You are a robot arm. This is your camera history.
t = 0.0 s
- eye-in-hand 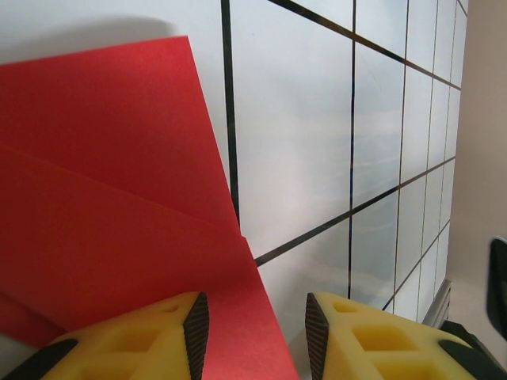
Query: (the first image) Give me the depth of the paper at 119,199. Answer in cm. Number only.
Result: 7.4
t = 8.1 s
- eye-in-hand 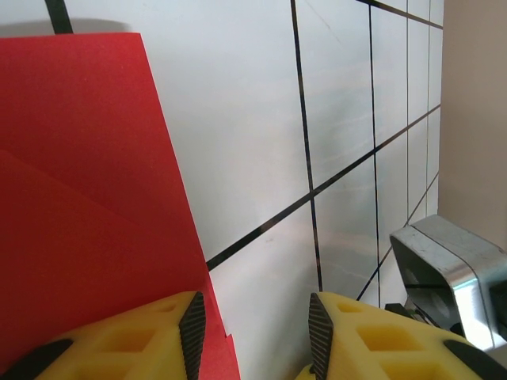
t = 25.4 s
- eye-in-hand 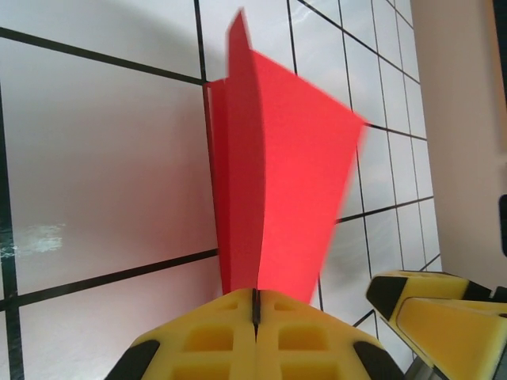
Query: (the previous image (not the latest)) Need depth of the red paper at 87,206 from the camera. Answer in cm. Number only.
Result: 7.1
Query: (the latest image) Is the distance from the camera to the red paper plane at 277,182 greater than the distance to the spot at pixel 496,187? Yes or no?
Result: no
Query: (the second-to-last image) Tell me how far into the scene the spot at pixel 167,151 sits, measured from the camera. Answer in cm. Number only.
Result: 8.8
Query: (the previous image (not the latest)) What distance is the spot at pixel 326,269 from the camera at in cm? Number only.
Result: 18.2
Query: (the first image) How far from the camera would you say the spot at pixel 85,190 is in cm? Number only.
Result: 6.8
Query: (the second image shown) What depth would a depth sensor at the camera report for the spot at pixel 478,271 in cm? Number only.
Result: 10.3
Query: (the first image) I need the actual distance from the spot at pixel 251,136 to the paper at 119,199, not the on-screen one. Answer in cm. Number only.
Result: 5.6
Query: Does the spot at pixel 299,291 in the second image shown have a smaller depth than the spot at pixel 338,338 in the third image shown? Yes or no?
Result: no
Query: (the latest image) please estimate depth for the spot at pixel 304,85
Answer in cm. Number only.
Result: 12.2
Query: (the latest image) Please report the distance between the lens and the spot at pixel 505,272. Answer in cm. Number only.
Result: 53.7
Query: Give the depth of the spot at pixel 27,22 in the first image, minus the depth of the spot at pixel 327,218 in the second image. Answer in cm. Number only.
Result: -11.8
